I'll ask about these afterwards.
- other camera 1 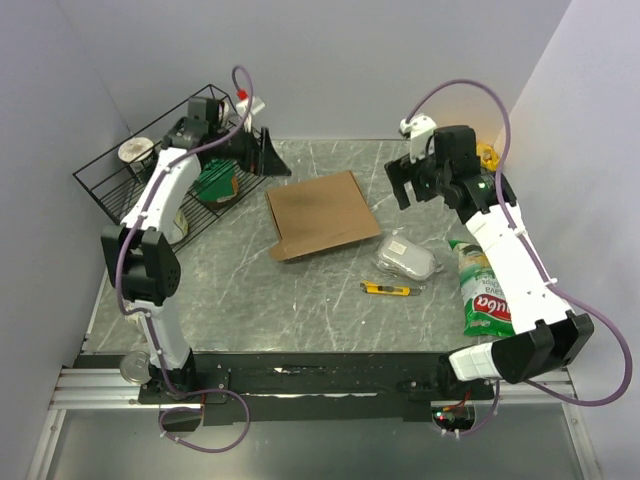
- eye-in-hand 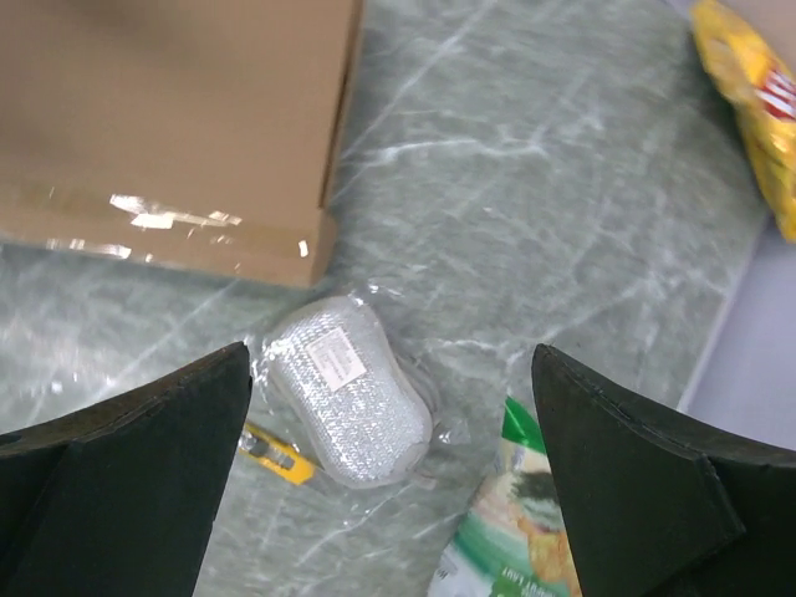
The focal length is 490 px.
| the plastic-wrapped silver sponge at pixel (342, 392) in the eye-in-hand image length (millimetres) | 152 |
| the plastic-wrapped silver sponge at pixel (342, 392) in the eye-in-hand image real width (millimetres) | 84 |
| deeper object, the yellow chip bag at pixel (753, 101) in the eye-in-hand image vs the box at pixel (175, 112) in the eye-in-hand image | yellow chip bag |
